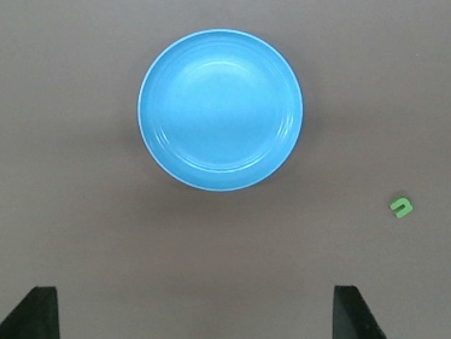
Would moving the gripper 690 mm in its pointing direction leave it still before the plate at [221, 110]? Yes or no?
no
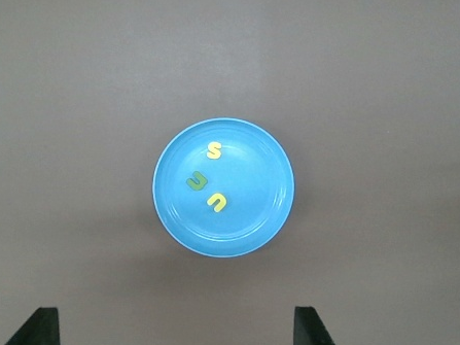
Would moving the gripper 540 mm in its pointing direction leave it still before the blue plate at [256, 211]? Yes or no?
no
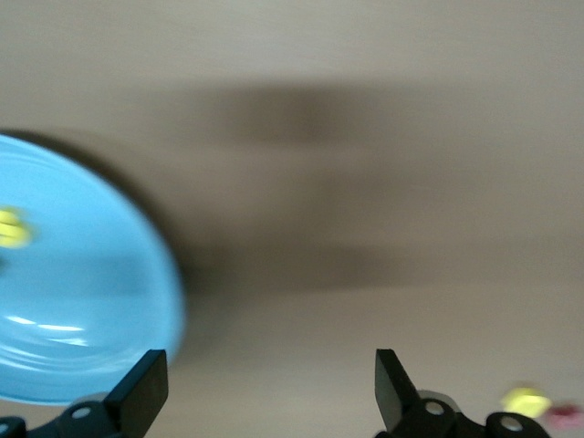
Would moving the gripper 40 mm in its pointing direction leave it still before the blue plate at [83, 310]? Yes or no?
yes
